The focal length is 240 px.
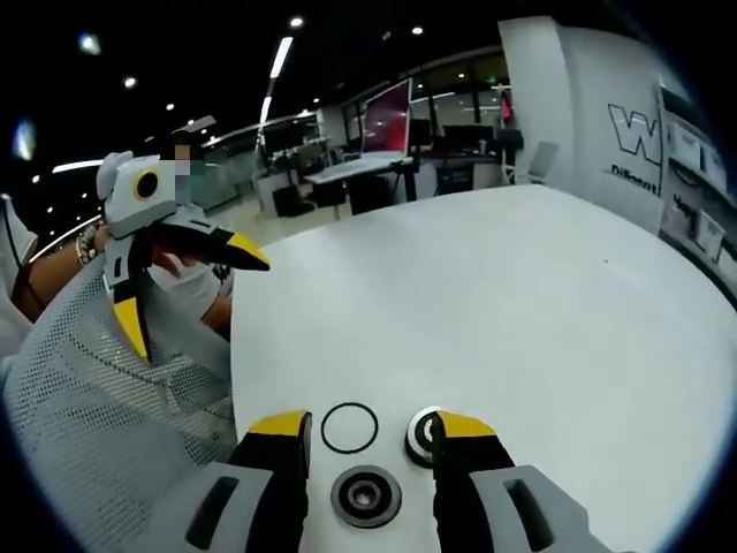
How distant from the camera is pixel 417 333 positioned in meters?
0.238

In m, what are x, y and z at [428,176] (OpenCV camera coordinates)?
(0.489, -0.989, 1.859)

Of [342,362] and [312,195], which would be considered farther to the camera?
[312,195]

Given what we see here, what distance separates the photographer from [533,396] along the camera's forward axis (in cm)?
15.6

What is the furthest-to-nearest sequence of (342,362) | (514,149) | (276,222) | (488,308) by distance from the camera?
(276,222) → (514,149) → (488,308) → (342,362)

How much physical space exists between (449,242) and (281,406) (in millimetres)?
353

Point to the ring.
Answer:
(348, 427)

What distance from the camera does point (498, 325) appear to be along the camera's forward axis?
0.228 metres

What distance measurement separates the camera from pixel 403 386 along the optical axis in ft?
0.625

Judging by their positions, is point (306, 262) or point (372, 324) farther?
point (306, 262)

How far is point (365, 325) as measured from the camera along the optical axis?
25.8cm

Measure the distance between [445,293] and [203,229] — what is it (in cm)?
27.3

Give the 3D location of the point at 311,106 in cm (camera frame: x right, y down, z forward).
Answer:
(-123.8, -387.6, 384.7)

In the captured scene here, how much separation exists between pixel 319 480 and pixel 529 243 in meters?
0.459

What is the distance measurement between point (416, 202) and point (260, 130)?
5.032 m

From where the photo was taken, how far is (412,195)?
0.756 metres

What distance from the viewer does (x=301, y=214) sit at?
3499 mm

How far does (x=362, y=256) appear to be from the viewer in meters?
0.392
